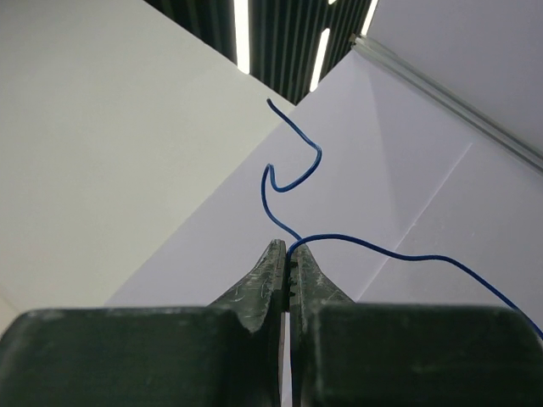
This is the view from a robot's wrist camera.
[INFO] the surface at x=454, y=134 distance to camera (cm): 81.6
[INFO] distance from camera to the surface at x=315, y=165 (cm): 76.8
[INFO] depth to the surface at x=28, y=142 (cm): 91.1
